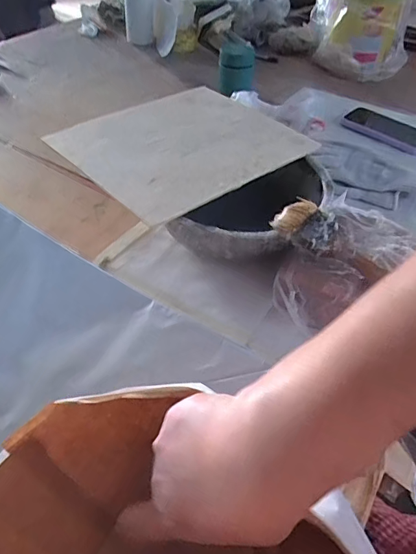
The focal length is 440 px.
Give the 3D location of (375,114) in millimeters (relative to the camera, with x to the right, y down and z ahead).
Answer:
(320, -310, 833)

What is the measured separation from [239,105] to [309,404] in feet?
1.782

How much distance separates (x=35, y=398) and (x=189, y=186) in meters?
0.279

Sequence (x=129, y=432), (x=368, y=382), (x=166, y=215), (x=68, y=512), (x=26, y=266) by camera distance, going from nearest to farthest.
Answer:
(x=368, y=382)
(x=68, y=512)
(x=129, y=432)
(x=26, y=266)
(x=166, y=215)

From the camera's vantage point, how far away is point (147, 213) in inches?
17.82

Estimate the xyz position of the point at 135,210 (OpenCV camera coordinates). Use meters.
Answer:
(-0.075, -0.070, 0.455)

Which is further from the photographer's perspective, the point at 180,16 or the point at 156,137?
the point at 180,16

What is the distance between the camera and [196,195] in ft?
1.575

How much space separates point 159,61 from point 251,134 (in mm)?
536

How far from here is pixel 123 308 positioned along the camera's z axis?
1.267ft

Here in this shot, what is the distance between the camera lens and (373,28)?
0.919 metres

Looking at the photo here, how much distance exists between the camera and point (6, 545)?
24.4 centimetres

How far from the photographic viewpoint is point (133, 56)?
3.349 feet

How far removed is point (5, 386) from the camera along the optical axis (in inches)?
12.71

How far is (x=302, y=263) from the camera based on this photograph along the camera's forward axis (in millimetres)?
461

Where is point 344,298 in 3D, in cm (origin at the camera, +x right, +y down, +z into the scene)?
(13.0, 2.1, 41.6)

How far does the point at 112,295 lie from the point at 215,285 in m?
0.137

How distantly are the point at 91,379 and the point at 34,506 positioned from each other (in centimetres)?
9.9

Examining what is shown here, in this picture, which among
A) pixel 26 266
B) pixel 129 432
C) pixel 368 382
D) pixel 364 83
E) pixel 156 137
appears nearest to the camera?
pixel 368 382

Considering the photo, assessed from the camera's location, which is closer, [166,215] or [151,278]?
[166,215]

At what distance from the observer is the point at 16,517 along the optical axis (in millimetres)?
251

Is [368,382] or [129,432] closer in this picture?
[368,382]

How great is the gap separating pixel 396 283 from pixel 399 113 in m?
0.740
